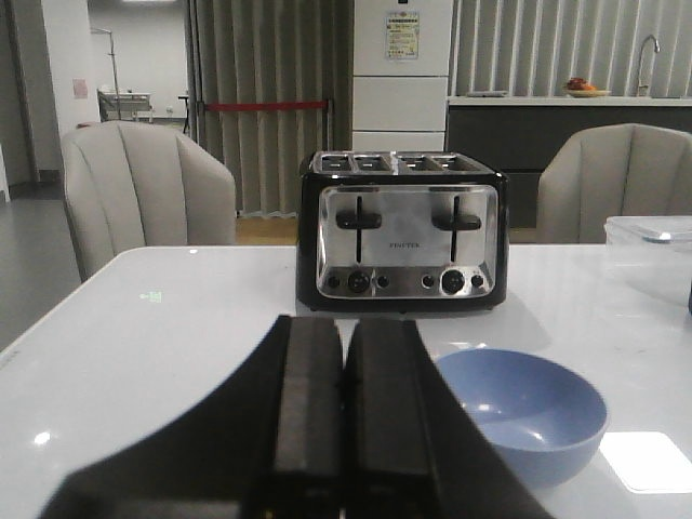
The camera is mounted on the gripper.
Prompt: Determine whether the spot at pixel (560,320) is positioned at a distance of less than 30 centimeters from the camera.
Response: nope

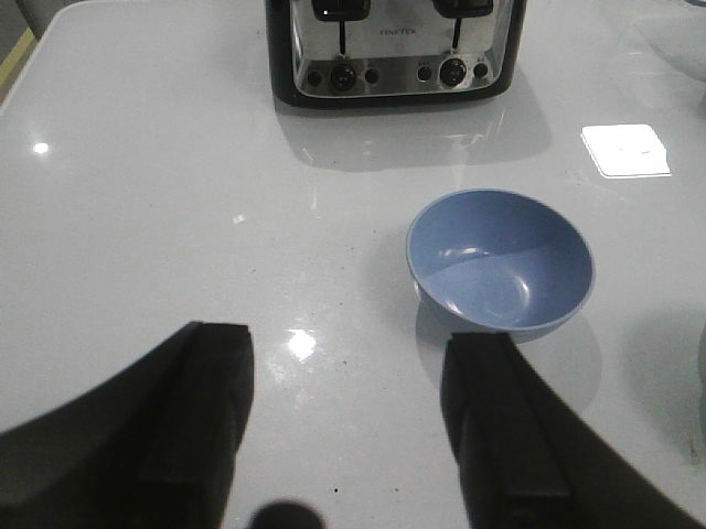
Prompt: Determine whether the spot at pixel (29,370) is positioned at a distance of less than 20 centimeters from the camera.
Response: nope

